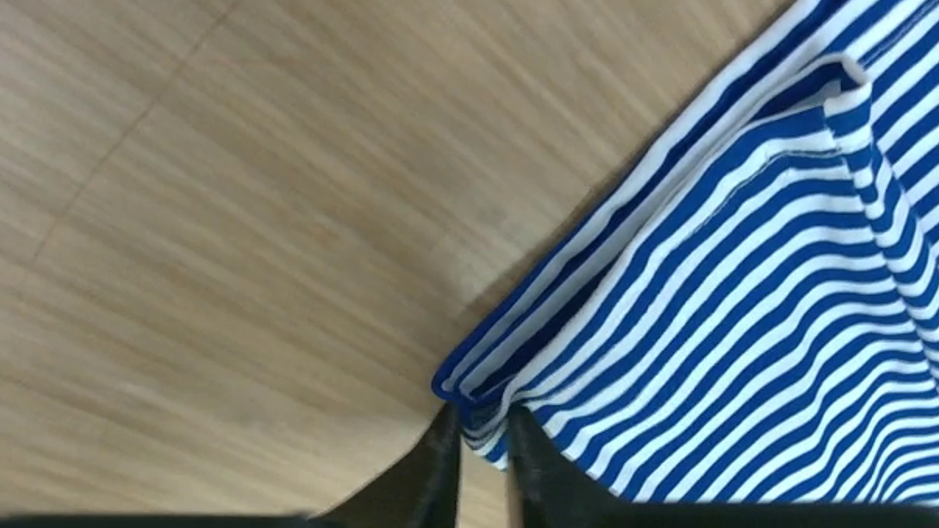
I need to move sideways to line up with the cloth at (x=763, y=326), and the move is 8 cm right.
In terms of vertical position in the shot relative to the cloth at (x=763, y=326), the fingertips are further down.
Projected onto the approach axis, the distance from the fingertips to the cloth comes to 3 cm.
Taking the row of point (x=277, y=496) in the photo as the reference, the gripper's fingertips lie above it.
